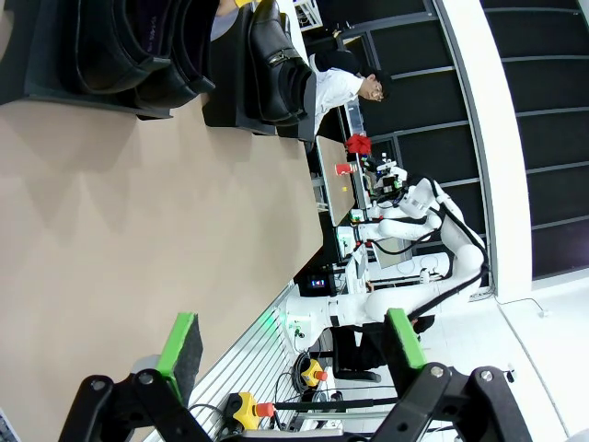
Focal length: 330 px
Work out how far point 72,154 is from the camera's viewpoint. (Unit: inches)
11.9
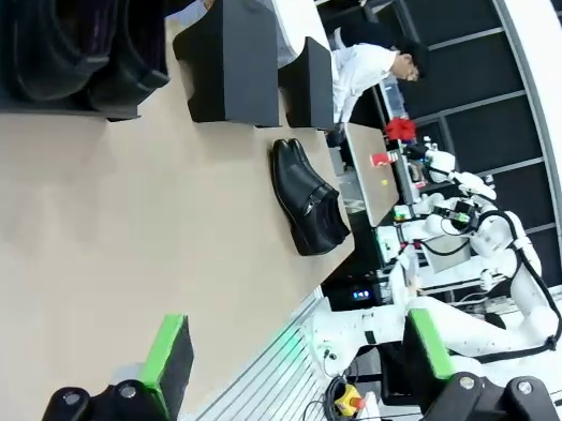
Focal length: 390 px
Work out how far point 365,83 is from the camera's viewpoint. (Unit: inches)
95.7
